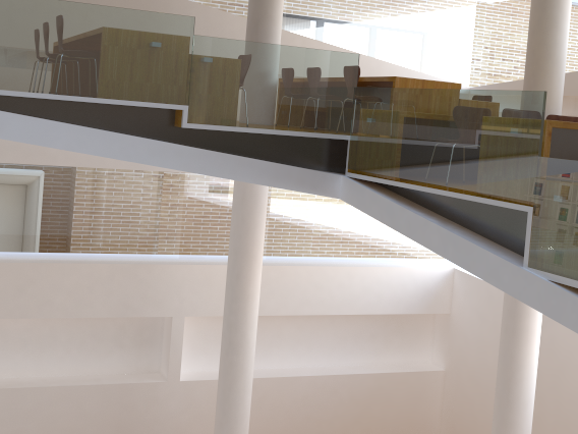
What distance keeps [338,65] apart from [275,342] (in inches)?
255

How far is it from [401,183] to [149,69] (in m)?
2.35

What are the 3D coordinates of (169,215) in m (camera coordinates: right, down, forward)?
(-1.68, -0.03, 12.74)

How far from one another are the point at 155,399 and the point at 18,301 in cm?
236

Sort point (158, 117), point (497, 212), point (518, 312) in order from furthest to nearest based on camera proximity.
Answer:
point (518, 312) → point (158, 117) → point (497, 212)

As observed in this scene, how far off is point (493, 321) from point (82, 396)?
5.90 metres

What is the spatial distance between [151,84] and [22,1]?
1224 mm

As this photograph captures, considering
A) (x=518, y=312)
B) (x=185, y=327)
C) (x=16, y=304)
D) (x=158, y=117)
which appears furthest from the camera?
(x=185, y=327)

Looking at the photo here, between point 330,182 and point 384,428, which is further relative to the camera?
point 384,428

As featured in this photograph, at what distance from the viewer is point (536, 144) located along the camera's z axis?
20.2ft

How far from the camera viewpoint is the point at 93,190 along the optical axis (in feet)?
40.3

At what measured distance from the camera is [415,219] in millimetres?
7377

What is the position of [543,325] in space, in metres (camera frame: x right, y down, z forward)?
(3.44, 1.46, 12.25)

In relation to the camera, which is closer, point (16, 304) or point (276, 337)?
point (16, 304)

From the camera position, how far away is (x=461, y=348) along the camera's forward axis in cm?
1410

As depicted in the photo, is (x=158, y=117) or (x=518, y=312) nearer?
(x=158, y=117)

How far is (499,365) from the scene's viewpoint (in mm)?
10008

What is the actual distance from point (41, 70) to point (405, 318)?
28.7ft

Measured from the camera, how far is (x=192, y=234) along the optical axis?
42.3ft

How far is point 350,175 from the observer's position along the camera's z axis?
27.6ft

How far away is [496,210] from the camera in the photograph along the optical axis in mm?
6898

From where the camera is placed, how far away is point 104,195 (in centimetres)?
1236

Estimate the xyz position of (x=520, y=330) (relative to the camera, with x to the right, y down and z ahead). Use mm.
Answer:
(2495, 1219, 9786)
